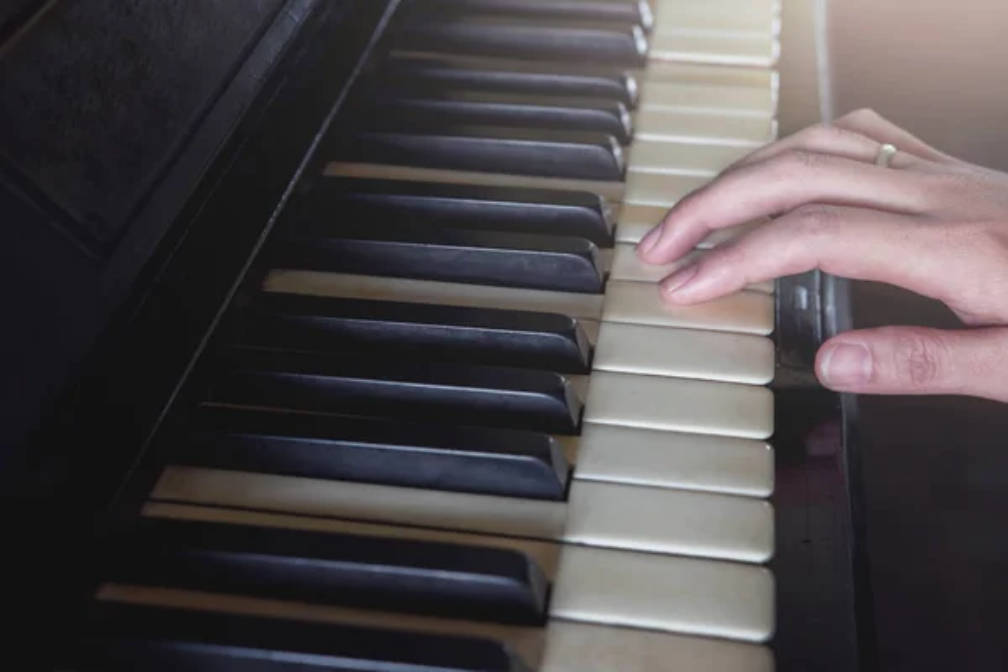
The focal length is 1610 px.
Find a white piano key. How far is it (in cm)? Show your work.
Location: (563, 573)
Edges: (145, 508), (770, 609)
Apparent span = sqrt((770 - 145)**2 + (609 - 508)**2) = 633 px
Physical span ~ 14.5 cm
Depth = focal length * physical span / apparent span = 1610 * 14.5 / 633 = 36.9 cm
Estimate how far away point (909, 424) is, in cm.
47.7
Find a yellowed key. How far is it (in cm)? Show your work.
Location: (504, 513)
Edges: (157, 488), (771, 528)
Apparent span = sqrt((771 - 157)**2 + (528 - 488)**2) = 615 px
Physical span ~ 14.7 cm
Depth = focal length * physical span / apparent span = 1610 * 14.7 / 615 = 38.5 cm
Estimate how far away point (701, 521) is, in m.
0.382
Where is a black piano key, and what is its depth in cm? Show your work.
Location: (331, 568)
Edges: (116, 548), (546, 592)
Apparent span = sqrt((546 - 116)**2 + (592 - 548)**2) = 432 px
Physical span ~ 9.8 cm
Depth = focal length * physical span / apparent span = 1610 * 9.8 / 432 = 36.5 cm
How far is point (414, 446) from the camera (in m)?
0.389
